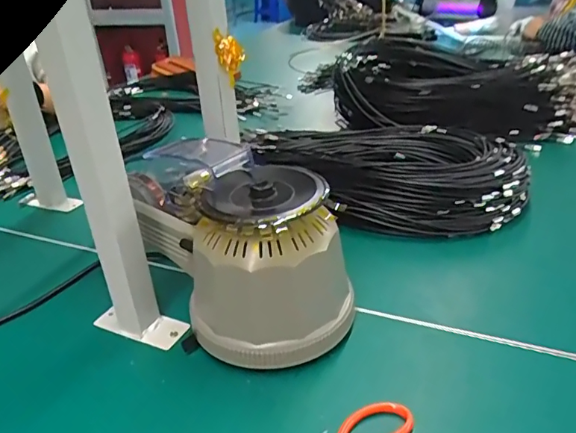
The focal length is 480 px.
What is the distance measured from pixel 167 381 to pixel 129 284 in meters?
0.097

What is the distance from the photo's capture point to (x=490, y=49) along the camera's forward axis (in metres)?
1.637

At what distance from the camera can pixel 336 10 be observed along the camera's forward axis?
213.4cm

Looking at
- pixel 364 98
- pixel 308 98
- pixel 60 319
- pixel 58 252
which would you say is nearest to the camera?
pixel 60 319

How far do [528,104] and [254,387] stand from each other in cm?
75.0

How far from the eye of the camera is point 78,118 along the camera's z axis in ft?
1.243

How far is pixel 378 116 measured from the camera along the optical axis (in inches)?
36.03

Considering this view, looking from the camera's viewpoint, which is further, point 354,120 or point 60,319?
point 354,120

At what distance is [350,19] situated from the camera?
2.102m

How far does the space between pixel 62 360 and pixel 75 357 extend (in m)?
0.012

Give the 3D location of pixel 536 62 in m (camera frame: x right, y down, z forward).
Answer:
(0.501, -0.311, 0.974)

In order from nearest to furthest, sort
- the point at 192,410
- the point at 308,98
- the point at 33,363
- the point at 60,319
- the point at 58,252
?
the point at 192,410 → the point at 33,363 → the point at 60,319 → the point at 58,252 → the point at 308,98

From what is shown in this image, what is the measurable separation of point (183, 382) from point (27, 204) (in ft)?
1.613

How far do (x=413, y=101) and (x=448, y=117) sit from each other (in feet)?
0.294

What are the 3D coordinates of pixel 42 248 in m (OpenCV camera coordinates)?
(-0.321, 0.042, 0.633)

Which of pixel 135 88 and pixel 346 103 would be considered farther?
pixel 135 88

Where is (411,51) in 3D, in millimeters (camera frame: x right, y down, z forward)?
(285, -380, 1115)

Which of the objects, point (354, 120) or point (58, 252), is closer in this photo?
point (58, 252)

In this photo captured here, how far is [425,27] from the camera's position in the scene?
1742mm

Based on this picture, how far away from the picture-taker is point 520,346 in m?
0.445

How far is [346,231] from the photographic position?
1.998 feet

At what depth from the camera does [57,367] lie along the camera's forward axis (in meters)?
0.457

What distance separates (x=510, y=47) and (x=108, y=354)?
166.4cm
